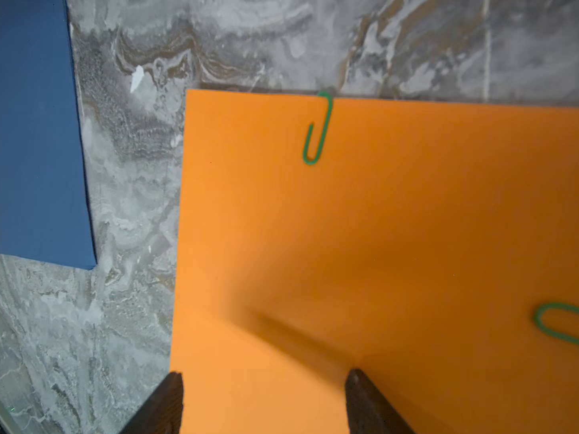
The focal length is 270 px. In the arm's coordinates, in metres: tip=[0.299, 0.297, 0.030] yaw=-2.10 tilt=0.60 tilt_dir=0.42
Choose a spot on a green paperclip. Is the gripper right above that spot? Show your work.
Green paperclip: pixel (318, 128)
Spot straight below the gripper: (284, 366)
Gap right in the image ≈ 0.011 m
Gap up in the image ≈ 0.084 m
Image right, in the arm's axes = (cos(yaw), sin(yaw)) = (cos(-2.10), sin(-2.10)) = (-0.505, -0.863)
Image up, in the arm's axes = (-sin(yaw), cos(yaw)) = (0.863, -0.505)
Move = gap right * image right + gap up * image up = 0.011 * (-0.505, -0.863) + 0.084 * (0.863, -0.505) = (0.067, -0.052) m
Target = tip + move = (0.299, 0.297) + (0.067, -0.052) = (0.366, 0.245) m
Distance to move = sqrt(0.067^2 + (-0.052)^2) = 0.085 m
Lined up (within 0.02 m)? 0.085 >= 0.02, so no
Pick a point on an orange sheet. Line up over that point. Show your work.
Orange sheet: pixel (416, 231)
Spot straight below the gripper: (284, 366)
Gap right in the image ≈ 0.042 m
Gap up in the image ≈ 0.053 m
Image right, in the arm's axes = (cos(yaw), sin(yaw)) = (cos(-2.10), sin(-2.10)) = (-0.505, -0.863)
Image up, in the arm's axes = (-sin(yaw), cos(yaw)) = (0.863, -0.505)
Move = gap right * image right + gap up * image up = 0.042 * (-0.505, -0.863) + 0.053 * (0.863, -0.505) = (0.025, -0.063) m
Target = tip + move = (0.299, 0.297) + (0.025, -0.063) = (0.324, 0.234) m
Distance to move = sqrt(0.025^2 + (-0.063)^2) = 0.068 m
Already lined up (within 0.02 m)? 0.068 >= 0.02, so no
